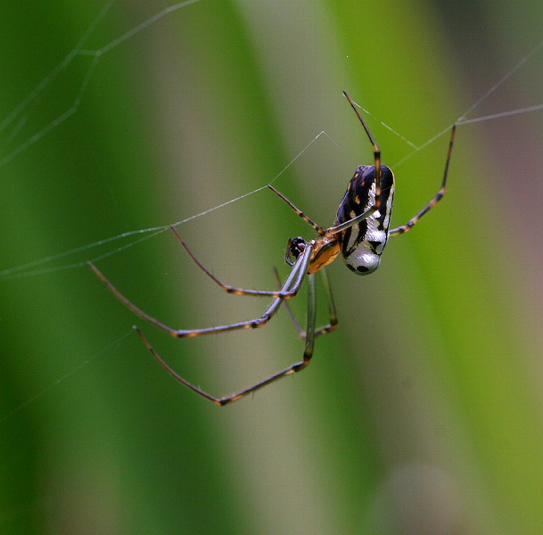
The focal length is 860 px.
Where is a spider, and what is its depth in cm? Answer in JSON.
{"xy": [310, 259], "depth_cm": 7.5}
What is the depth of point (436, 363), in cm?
7.7
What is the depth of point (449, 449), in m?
0.08
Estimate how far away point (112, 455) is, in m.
0.06
